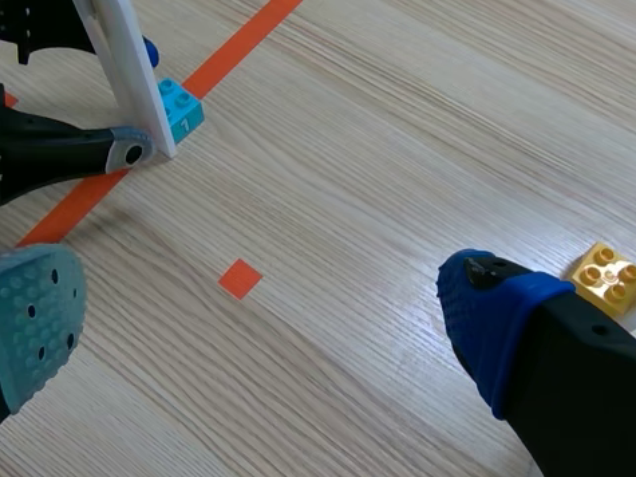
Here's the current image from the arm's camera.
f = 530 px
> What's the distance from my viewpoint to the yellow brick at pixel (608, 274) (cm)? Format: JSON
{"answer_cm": 30.3}
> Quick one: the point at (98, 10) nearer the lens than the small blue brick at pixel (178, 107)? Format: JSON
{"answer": true}
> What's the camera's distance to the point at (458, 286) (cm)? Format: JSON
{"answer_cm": 11.1}
